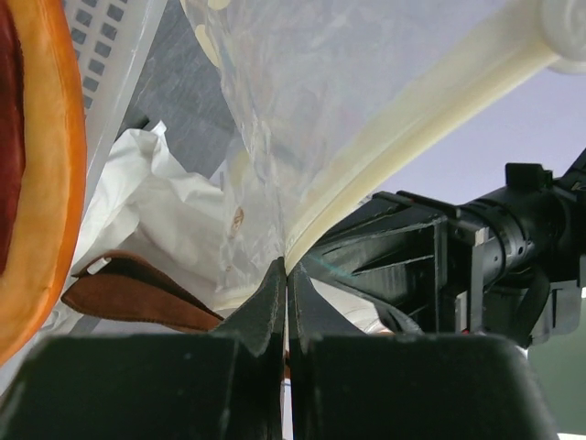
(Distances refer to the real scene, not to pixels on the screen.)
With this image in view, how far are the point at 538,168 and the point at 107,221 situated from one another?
1.513ft

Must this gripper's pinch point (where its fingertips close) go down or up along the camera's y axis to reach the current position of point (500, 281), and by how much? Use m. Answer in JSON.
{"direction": "down", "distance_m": 0.026}

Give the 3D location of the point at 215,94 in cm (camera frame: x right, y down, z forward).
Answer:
(-13.7, -22.8, 64.6)

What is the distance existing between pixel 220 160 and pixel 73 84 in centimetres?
72.2

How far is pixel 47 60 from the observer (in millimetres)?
175

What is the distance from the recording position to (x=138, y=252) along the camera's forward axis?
1.912 feet

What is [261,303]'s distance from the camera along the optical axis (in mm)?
97

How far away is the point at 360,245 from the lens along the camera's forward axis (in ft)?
0.633

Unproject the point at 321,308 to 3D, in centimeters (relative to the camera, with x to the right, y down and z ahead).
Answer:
(0.8, 2.3, 9.3)

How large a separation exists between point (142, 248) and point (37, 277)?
397mm

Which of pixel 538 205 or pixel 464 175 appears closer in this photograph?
pixel 538 205

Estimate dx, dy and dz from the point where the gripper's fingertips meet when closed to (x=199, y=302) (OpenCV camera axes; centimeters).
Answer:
(-10.8, 7.7, 27.6)

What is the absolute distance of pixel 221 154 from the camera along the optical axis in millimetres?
873

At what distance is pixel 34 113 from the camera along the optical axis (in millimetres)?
178

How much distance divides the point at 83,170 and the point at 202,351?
20.7 centimetres

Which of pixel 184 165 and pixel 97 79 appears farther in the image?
pixel 184 165

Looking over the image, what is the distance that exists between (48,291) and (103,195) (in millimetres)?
243

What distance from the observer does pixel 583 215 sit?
243 millimetres

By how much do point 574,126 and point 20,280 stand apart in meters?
0.895

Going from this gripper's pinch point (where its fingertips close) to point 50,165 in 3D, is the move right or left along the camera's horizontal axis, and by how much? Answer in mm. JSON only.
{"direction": "left", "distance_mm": 124}

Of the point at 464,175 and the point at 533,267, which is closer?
the point at 533,267

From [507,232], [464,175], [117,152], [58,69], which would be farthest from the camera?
[464,175]

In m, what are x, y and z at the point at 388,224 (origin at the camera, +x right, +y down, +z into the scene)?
(0.054, 0.002, 0.199)

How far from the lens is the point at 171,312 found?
0.403 meters

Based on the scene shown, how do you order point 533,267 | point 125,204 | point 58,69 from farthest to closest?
point 125,204
point 533,267
point 58,69

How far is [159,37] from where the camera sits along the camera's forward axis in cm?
40.2

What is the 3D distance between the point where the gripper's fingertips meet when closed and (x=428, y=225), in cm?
9.3
